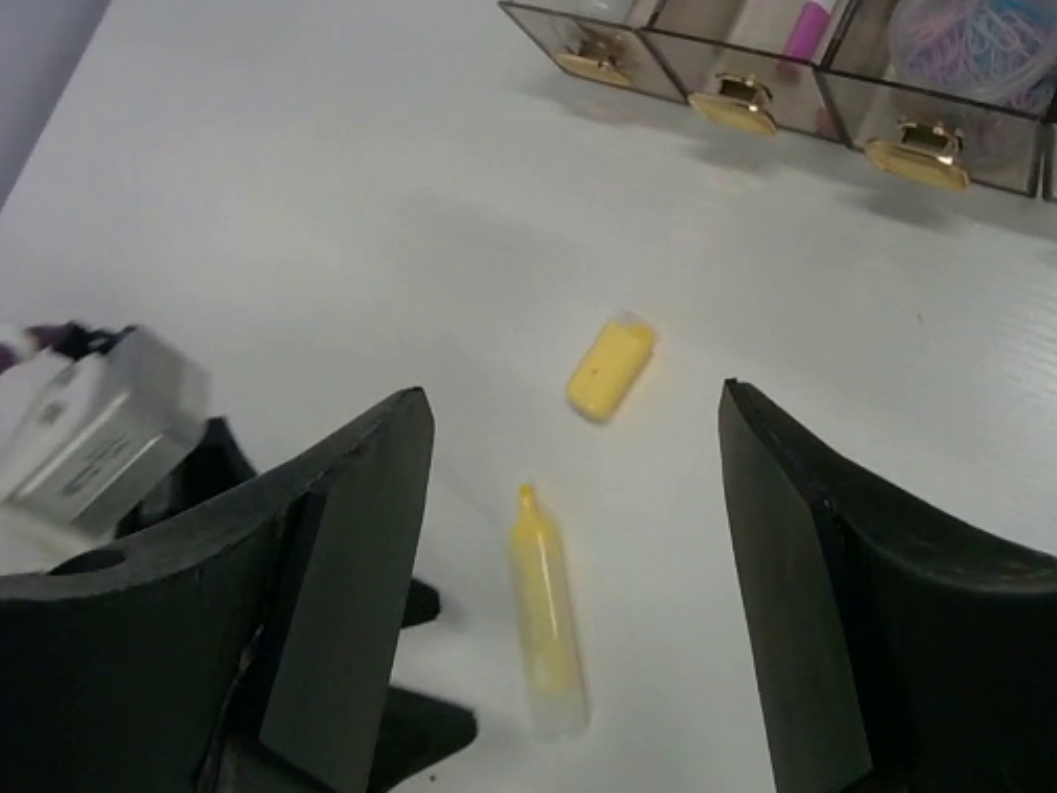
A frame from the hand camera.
the yellow marker at pixel (549, 647) major axis length (centimeters) = 10.2
the yellow marker at pixel (549, 647) width across (centimeters) = 2.2
the pink marker at pixel (815, 17) distance from lens (centimeters) = 36.7
distance camera to the yellow marker at pixel (549, 647) (centimeters) = 33.6
